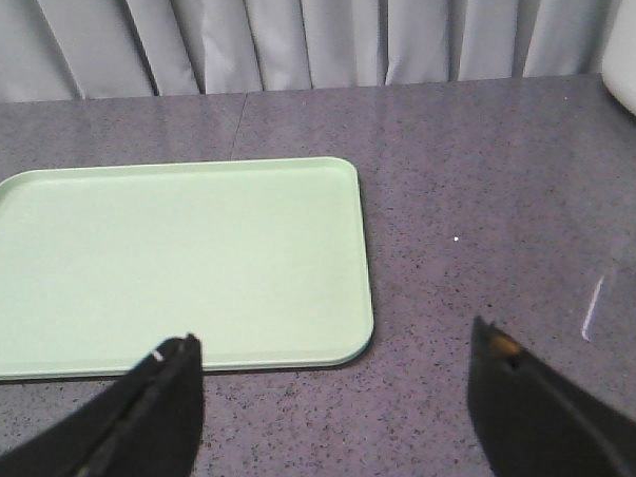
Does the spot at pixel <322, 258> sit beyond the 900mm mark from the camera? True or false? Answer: False.
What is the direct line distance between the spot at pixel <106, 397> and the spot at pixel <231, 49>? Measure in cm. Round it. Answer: 68cm.
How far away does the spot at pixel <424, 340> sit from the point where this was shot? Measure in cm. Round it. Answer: 38cm.
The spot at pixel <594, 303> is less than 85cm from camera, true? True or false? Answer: True.
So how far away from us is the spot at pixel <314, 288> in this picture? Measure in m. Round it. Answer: 0.43m.
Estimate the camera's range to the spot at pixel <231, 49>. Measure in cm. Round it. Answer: 70cm.
